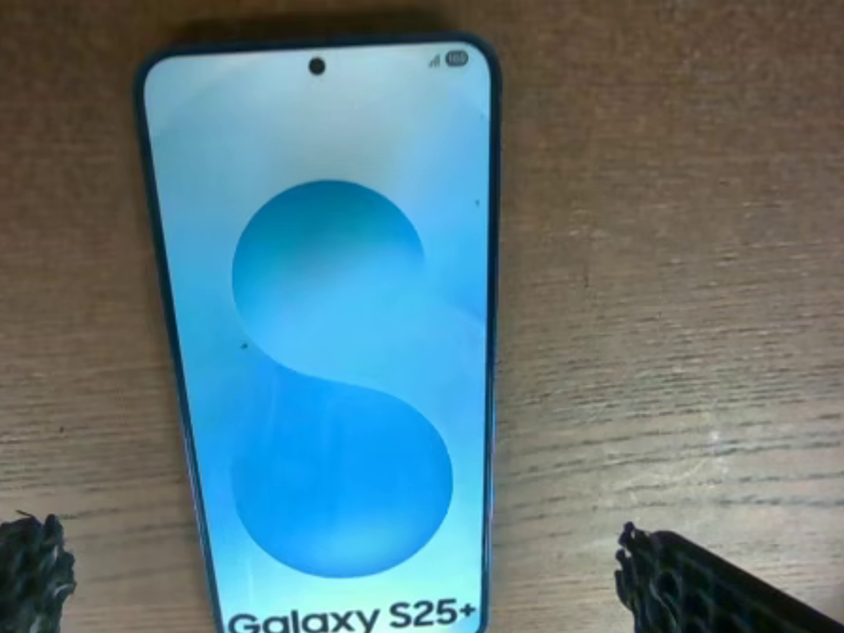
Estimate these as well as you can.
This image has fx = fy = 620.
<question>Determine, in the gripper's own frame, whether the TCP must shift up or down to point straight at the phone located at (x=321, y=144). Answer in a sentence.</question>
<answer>Shift up.</answer>
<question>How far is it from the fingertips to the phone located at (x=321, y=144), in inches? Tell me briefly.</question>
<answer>Around 3.3 inches to the phone located at (x=321, y=144).</answer>
